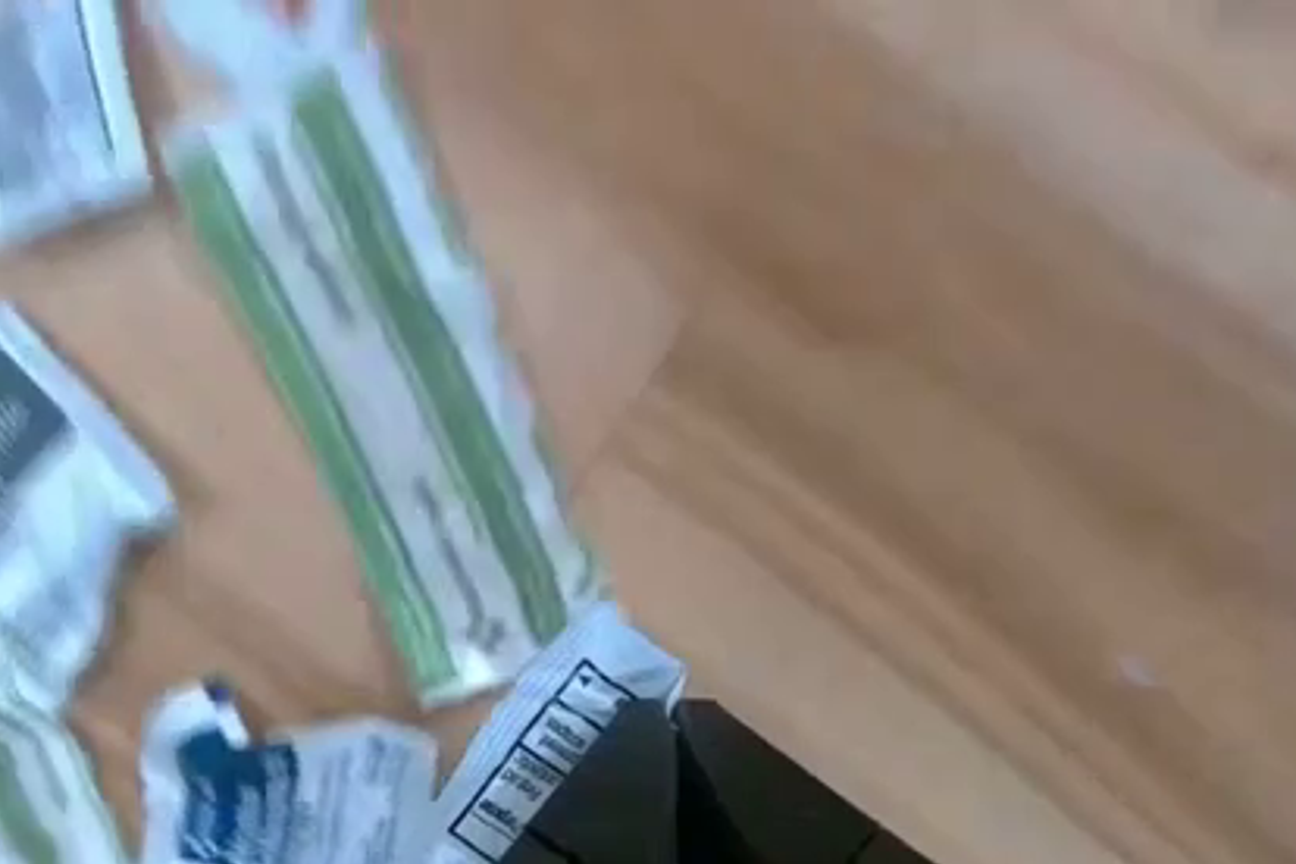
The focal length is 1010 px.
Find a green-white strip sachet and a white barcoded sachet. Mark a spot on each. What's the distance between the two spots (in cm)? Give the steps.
Green-white strip sachet: pixel (349, 267), depth ~ 13.9 cm
White barcoded sachet: pixel (48, 151), depth ~ 14.5 cm
Difference across the image ~ 4.9 cm
Depth difference = 14.5 - 13.9 = 0.6 cm
Straight-line distance = sqrt(difference across the image**2 + depth difference**2) = sqrt(4.9**2 + 0.6**2) = 4.9 cm
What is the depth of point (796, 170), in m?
0.127
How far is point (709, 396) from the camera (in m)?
0.135
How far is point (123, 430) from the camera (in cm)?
15.2
